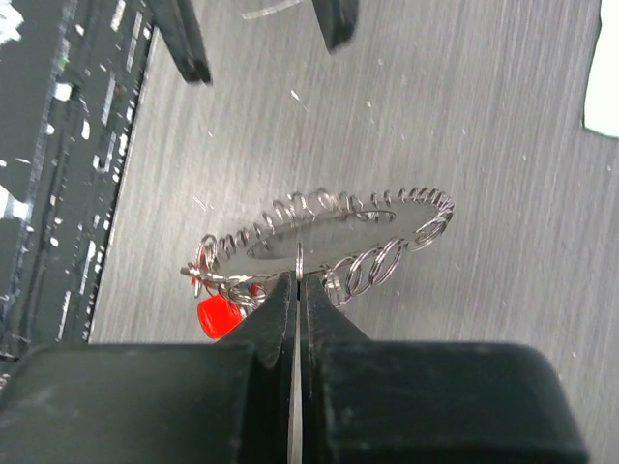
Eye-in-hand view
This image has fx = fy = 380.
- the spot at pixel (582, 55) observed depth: 301 mm.
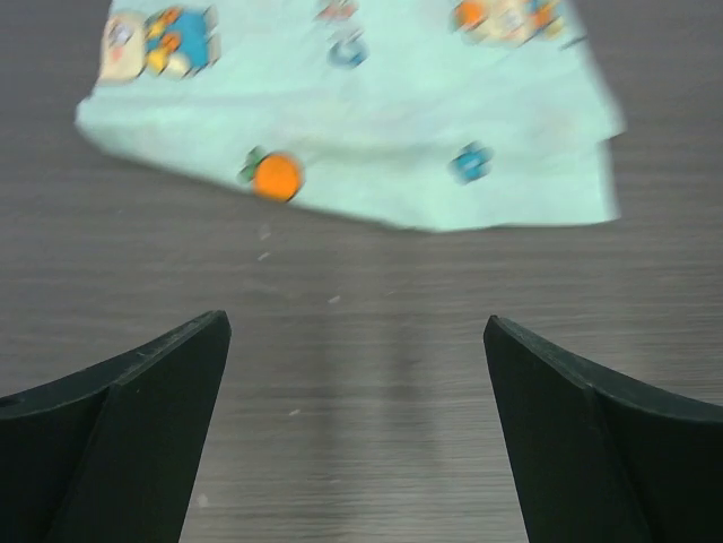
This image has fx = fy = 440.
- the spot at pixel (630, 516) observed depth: 72 mm.
